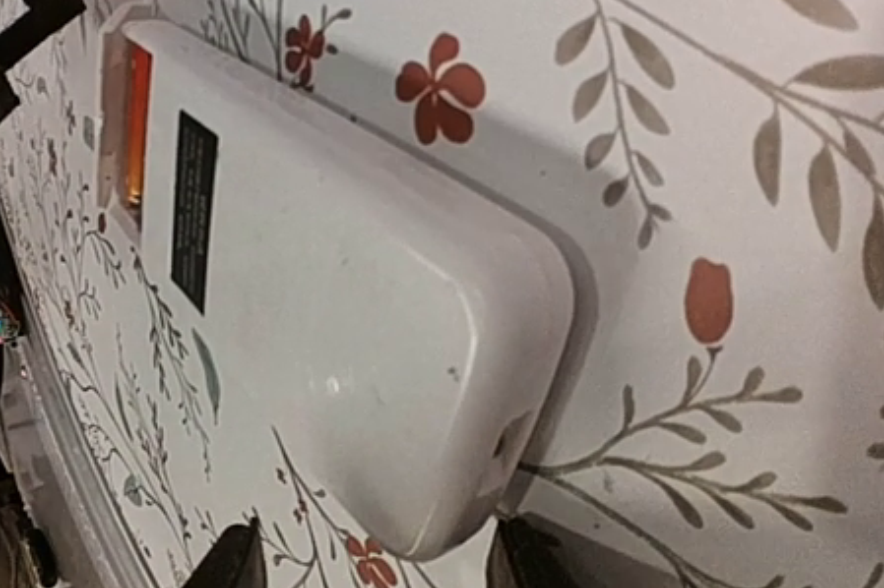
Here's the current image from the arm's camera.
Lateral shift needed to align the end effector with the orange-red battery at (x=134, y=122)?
Left 0.056 metres.
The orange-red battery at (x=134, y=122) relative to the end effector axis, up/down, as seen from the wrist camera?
Up 0.041 metres.
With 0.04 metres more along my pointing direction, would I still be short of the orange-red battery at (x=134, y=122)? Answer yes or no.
Yes.
